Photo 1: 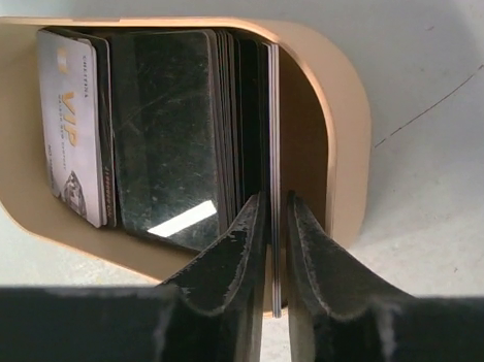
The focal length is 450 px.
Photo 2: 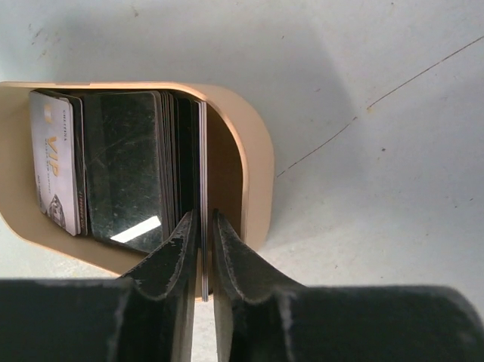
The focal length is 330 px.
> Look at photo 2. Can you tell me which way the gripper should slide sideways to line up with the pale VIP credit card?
Left
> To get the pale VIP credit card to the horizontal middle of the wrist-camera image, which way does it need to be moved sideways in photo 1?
Right
